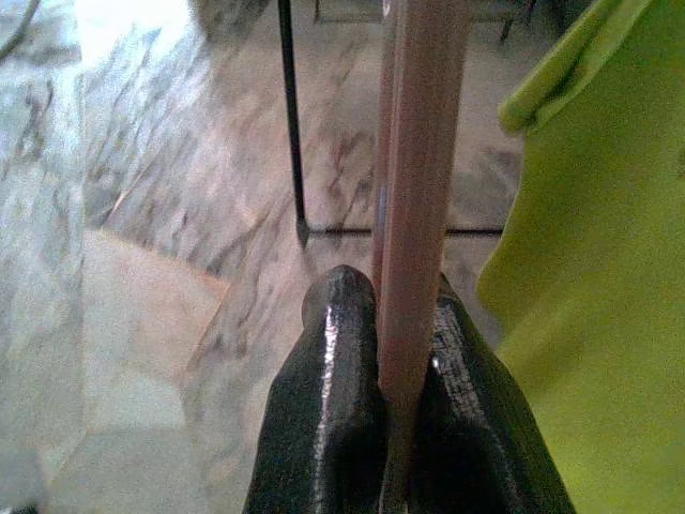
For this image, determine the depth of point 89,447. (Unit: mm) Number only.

705

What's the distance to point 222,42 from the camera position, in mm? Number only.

1080

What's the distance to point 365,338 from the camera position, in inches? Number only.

2.6

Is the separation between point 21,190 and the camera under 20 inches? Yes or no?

no

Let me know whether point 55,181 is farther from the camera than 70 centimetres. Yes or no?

yes

